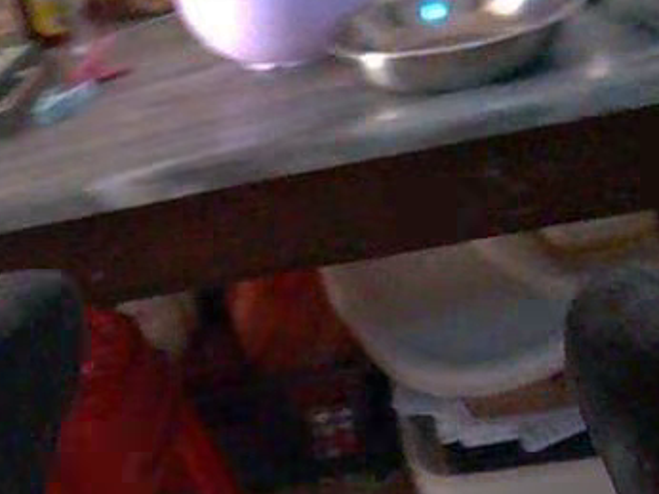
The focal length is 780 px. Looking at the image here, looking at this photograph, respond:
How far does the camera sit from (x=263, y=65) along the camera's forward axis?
48.5 cm

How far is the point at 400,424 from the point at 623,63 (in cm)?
57.8

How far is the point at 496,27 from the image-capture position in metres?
0.452

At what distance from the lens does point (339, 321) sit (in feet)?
3.322

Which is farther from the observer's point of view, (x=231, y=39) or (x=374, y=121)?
(x=231, y=39)

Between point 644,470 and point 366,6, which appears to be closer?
point 644,470

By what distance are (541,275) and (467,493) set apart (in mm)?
275

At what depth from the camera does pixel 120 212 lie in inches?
15.30

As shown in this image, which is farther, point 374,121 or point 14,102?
point 14,102

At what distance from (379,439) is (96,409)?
0.501 meters

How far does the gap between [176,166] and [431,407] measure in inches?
21.51

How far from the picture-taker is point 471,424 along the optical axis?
0.827 metres

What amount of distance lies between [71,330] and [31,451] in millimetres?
18

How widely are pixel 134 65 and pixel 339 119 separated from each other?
227mm

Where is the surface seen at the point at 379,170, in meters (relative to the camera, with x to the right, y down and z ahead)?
(0.025, -0.037, 0.381)

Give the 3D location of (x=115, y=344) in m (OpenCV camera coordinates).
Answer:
(-0.189, 0.087, 0.670)

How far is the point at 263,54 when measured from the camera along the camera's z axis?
1.549 ft

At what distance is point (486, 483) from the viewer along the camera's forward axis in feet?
2.665

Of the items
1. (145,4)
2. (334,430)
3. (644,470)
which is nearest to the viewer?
(644,470)

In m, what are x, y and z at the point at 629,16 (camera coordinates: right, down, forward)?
(0.167, -0.128, 0.439)

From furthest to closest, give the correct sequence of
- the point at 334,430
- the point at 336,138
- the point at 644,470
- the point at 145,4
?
the point at 334,430 > the point at 145,4 > the point at 336,138 > the point at 644,470

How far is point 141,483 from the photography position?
655 millimetres

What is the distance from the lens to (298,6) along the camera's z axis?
1.455ft
